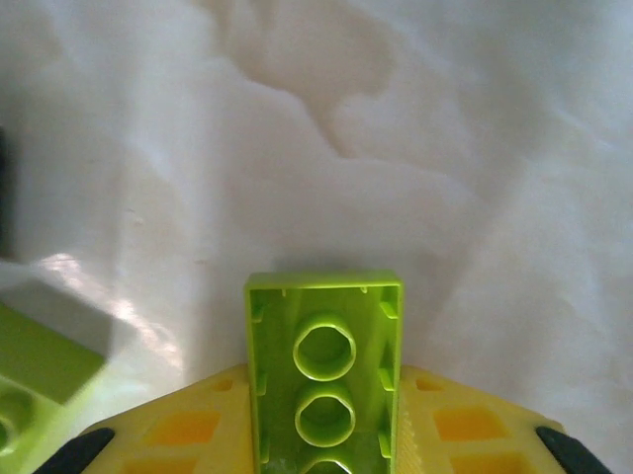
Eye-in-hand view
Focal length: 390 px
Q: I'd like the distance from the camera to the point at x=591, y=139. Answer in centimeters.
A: Around 9.2 centimeters.
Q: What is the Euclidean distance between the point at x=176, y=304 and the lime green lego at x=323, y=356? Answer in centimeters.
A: I'd say 3.7 centimeters.
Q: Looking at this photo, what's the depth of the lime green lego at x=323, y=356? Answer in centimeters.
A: The camera is 8.5 centimeters from the lime green lego at x=323, y=356.
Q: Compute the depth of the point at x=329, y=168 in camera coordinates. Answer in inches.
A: Approximately 3.5 inches.
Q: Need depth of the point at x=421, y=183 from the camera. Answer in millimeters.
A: It's 91 millimeters away.
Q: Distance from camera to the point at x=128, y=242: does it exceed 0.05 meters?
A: yep
